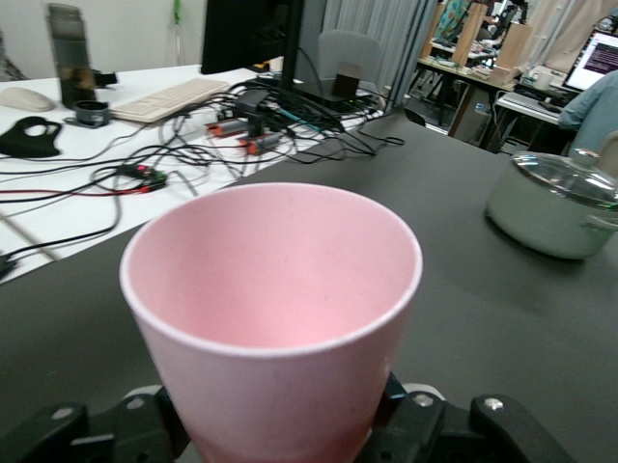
1. Give me the direct distance from the point at (484,333) to the cup at (271,309). Report lengths in cm.
About 48.9 cm
2. Give me the direct distance from the point at (81,305) to the point at (468,72). Report lengths in cm.
About 265.6 cm
3. Give me the direct distance from the point at (510,78) to the point at (314,143). Report lengths in cm.
About 201.3 cm
4. Give me the direct distance from the point at (589,282) to the point at (37,218). Report lengths in cm.
About 97.0 cm
